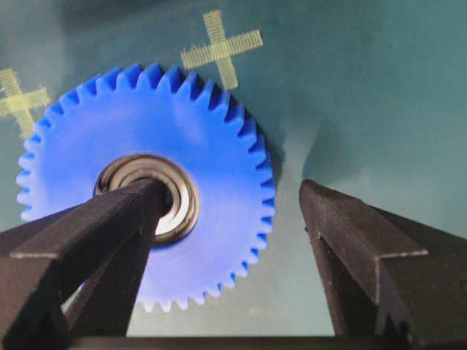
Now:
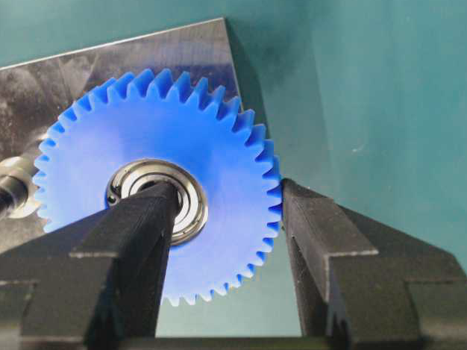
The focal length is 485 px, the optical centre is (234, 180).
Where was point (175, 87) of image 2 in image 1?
moved
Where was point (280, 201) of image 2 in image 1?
moved
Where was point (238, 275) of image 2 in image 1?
moved
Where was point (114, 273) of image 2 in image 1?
on the gripper
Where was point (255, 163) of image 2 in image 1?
moved
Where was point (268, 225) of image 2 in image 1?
moved
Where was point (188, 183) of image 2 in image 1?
moved
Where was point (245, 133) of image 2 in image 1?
moved
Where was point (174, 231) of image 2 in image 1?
moved
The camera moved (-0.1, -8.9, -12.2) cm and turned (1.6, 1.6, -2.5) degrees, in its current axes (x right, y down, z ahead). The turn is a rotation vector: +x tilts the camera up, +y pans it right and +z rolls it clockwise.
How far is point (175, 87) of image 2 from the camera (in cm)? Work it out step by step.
In image 1: it moved, so can't triangulate
Estimated depth ≈ 14.5 cm
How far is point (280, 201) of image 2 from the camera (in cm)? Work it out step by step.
In image 1: it moved, so can't triangulate
Estimated depth ≈ 15.5 cm
